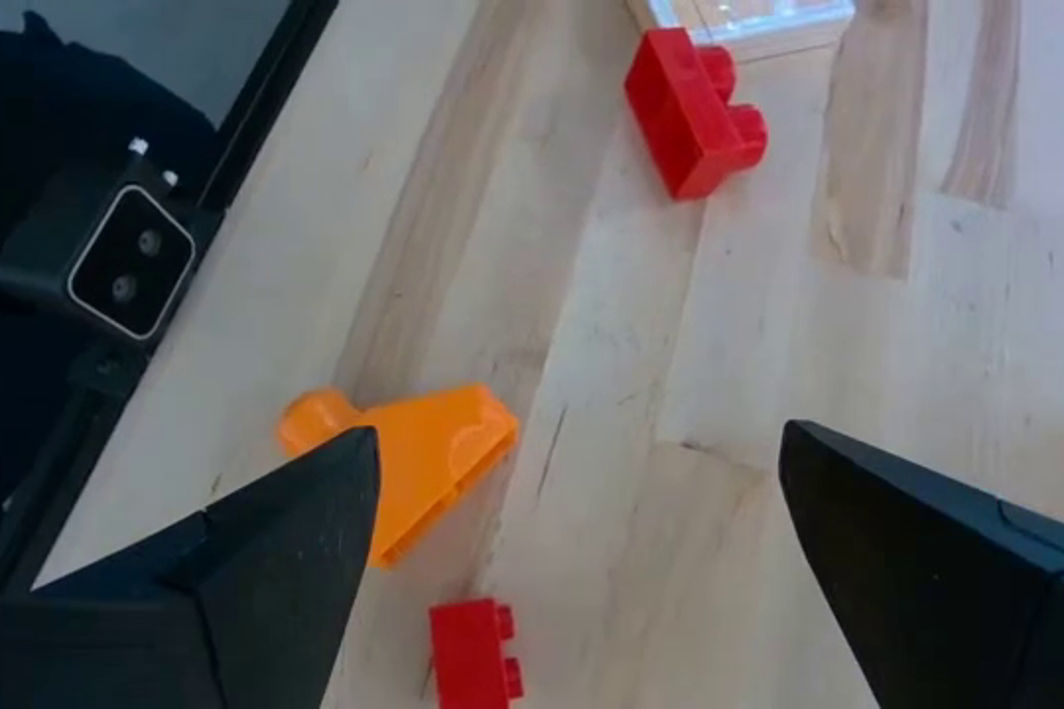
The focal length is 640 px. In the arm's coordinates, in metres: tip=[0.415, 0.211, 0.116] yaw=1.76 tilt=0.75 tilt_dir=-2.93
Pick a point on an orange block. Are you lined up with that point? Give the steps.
Orange block: at (408, 463)
Where the gripper would land if it went straight down: (571, 538)
Error right in the picture ≈ -0.051 m
Error up in the picture ≈ 0.019 m
Picture right, in the arm's axes = (cos(yaw), sin(yaw)) = (cos(1.76), sin(1.76)) = (-0.188, 0.982)
Picture up, in the arm's axes = (-sin(yaw), cos(yaw)) = (-0.982, -0.188)
Move = error right × picture right + error up × picture up = -0.051 × (-0.188, 0.982) + 0.019 × (-0.982, -0.188) = (-0.009, -0.054) m
New position = tip + move = (0.415, 0.211) + (-0.009, -0.054) = (0.406, 0.157) m
Length of the move = √((-0.009)² + (-0.054)²) = 0.055 m
Lined up (within 0.02 m)? 0.055 ≥ 0.02, so no
